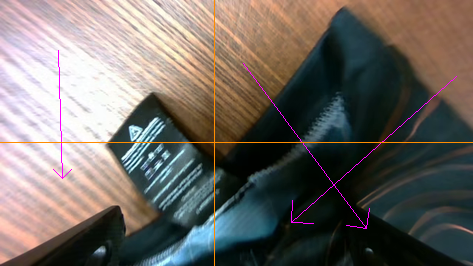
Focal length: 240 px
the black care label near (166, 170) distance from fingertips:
3 cm
